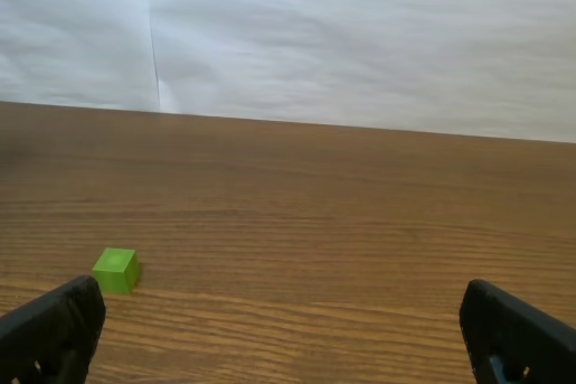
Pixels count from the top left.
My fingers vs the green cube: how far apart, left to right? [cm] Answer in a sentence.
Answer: It's 14.0 cm left.
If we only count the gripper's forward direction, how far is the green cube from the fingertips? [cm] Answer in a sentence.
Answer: The green cube is 16.1 cm ahead.
